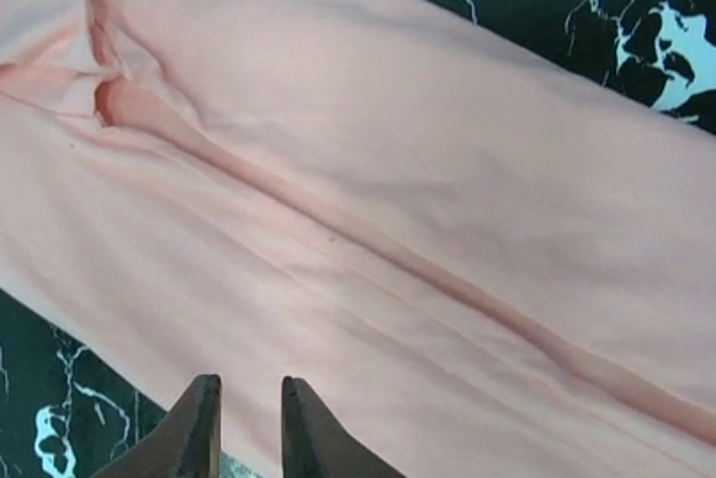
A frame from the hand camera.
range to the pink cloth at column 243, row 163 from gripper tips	20.5 centimeters
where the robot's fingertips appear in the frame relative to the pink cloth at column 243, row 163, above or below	below
